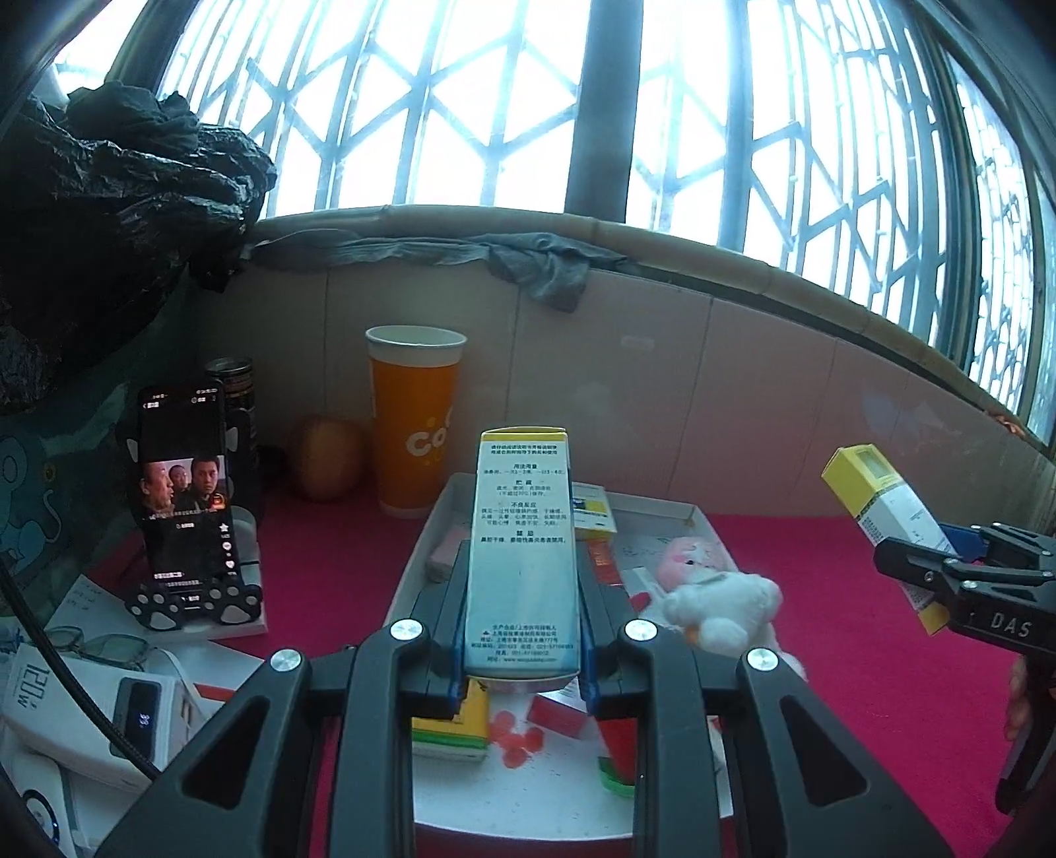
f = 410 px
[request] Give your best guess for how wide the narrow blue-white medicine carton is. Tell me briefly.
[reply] Maybe 1.0 inches.
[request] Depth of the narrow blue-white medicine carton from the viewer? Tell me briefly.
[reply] 3.5 inches from the camera.
